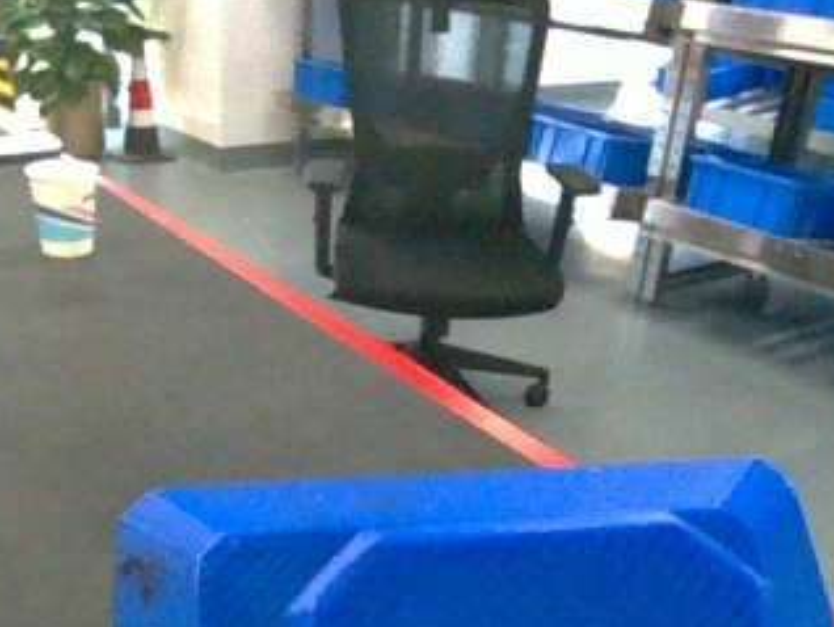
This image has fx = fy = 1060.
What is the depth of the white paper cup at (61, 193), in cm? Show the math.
Actual size ≈ 10.4 cm
Edges: (61, 156), (61, 258)
Size in the image = 258 − 156 = 102 px
Distance from the camera = focal length × actual size / size in the image = 1060 × 10.4 / 102 = 108.1 cm
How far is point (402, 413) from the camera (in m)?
0.824
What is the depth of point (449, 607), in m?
0.063
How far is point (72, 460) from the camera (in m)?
0.733
